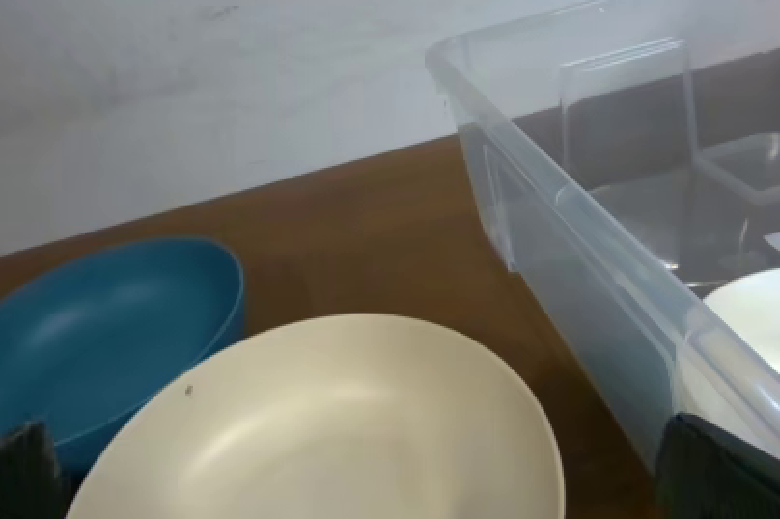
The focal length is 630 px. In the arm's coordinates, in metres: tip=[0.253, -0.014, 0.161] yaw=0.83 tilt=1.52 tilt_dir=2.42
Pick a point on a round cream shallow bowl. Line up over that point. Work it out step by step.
Round cream shallow bowl: at (344, 452)
Where the gripper would land: below the picture
Error right in the picture ≈ -0.048 m
Error up in the picture ≈ 0.152 m
Picture right, in the arm's axes = (cos(yaw), sin(yaw)) = (cos(0.83), sin(0.83)) = (0.675, 0.738)
Picture up, in the arm's axes = (-sin(yaw), cos(yaw)) = (-0.738, 0.675)
Move = error right * picture right + error up * picture up = -0.048 * (0.675, 0.738) + 0.152 * (-0.738, 0.675) = (-0.145, 0.067) m
New position = tip + move = (0.253, -0.014) + (-0.145, 0.067) = (0.108, 0.053) m
Distance to move = sqrt((-0.145)^2 + 0.067^2) = 0.160 m
Lined up before the move (within 0.02 m)? 0.160 >= 0.02, so no
